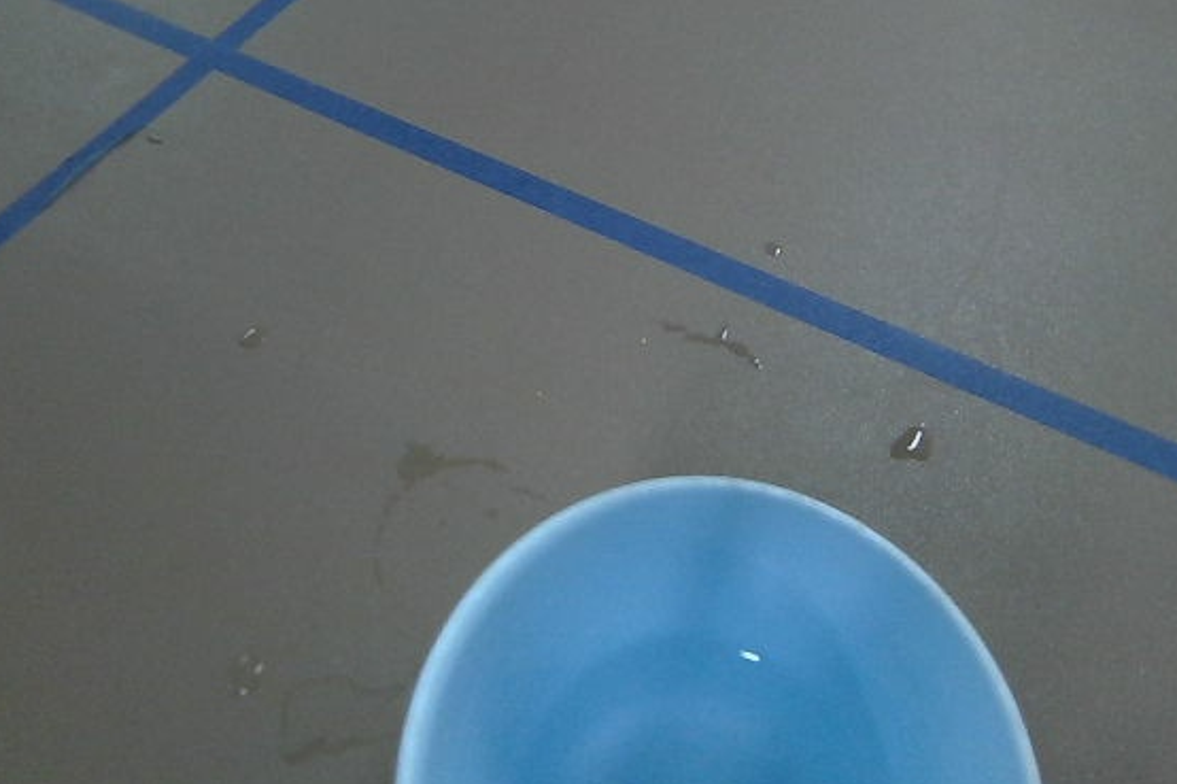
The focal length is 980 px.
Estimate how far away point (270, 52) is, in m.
0.317
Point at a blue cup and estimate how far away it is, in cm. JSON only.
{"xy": [695, 644], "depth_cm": 17.2}
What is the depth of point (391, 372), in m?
0.246
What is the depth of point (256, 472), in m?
0.231
